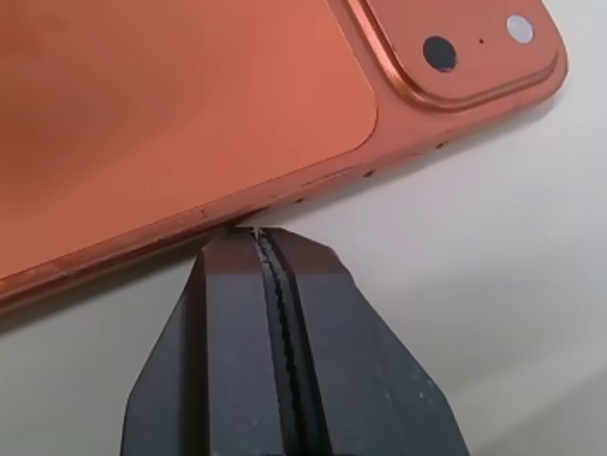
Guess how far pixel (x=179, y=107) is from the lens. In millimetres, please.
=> 94
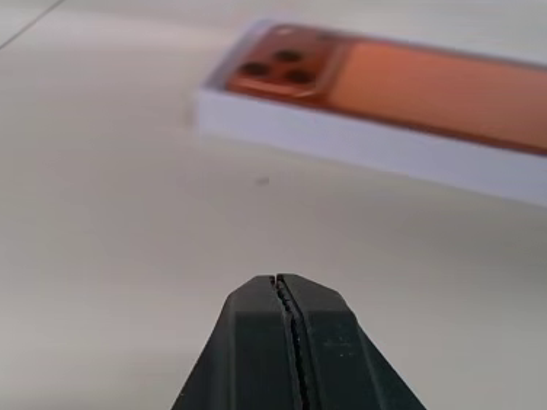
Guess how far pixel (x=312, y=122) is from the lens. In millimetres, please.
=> 222
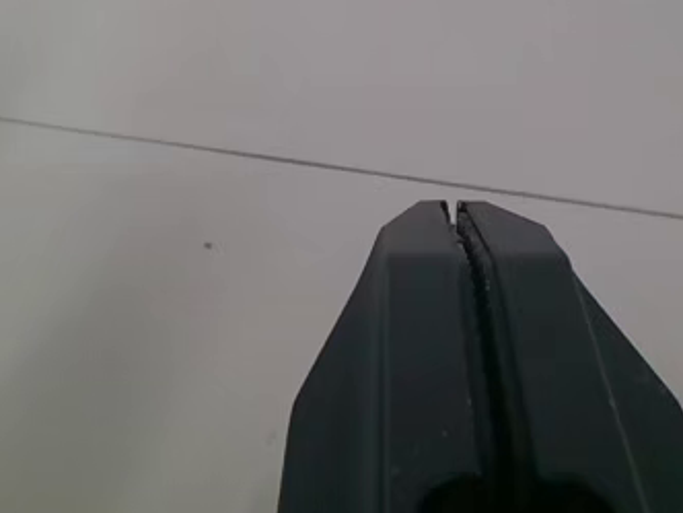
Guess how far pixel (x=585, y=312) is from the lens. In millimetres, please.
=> 71
